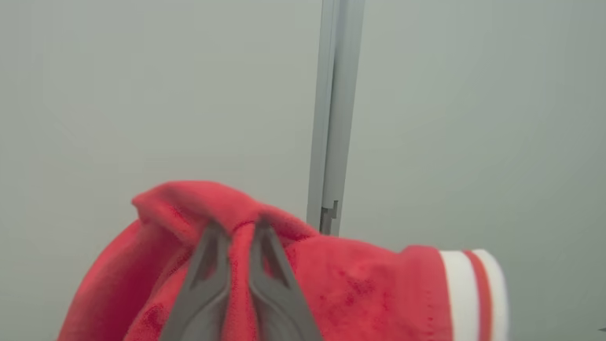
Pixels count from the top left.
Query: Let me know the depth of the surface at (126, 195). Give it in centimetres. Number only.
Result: 52.7
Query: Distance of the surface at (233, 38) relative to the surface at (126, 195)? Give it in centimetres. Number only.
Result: 27.2
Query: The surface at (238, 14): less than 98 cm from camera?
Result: Yes
